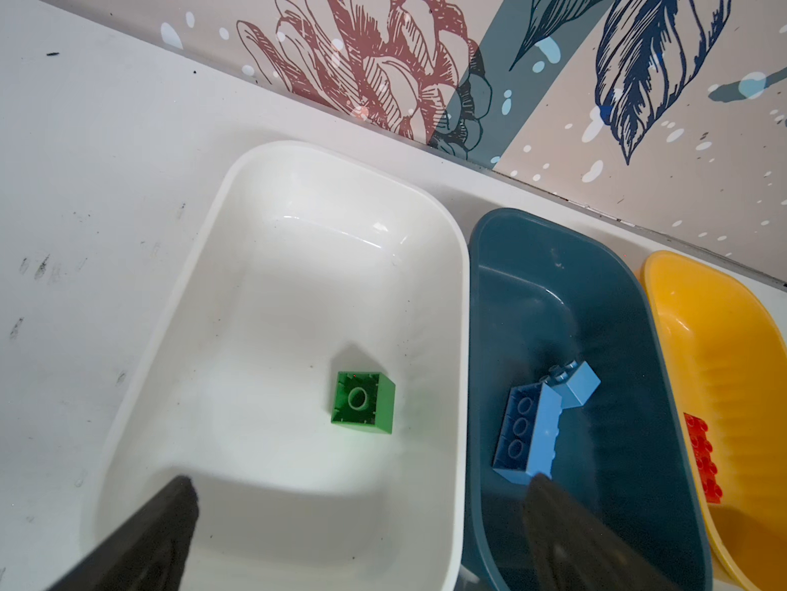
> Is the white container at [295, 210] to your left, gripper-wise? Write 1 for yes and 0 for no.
1
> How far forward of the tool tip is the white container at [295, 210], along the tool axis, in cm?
About 20.5 cm
